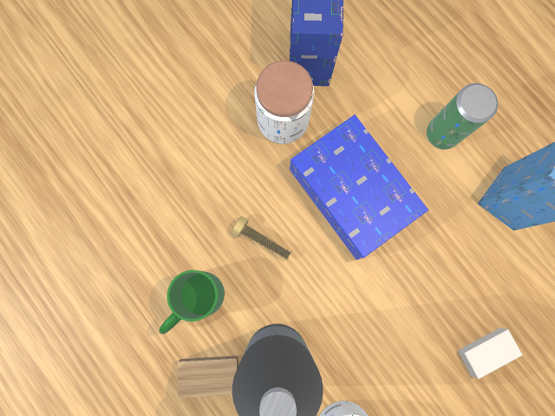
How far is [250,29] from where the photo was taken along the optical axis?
0.78 metres

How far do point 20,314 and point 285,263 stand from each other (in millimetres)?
391

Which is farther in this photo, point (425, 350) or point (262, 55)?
point (262, 55)

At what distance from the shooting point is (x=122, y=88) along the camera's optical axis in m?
0.76

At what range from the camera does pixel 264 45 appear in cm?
77.6

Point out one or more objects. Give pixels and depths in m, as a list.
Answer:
- bolt [257,237]: 0.709 m
- jar [284,101]: 0.625 m

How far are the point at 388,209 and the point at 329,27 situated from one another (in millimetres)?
250

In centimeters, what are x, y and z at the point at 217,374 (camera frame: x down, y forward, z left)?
(22.9, 67.4, 8.3)

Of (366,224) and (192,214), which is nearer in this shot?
(366,224)

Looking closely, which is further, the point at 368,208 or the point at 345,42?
the point at 345,42

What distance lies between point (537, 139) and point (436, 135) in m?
0.17

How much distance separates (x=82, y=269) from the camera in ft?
2.37

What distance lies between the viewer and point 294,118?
0.64 metres

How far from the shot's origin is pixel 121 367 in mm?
701

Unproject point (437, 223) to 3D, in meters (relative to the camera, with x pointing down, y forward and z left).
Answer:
(0.023, 0.734, -0.239)

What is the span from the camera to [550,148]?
608mm

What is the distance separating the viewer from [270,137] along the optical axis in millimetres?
728

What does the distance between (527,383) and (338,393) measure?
27.0 centimetres
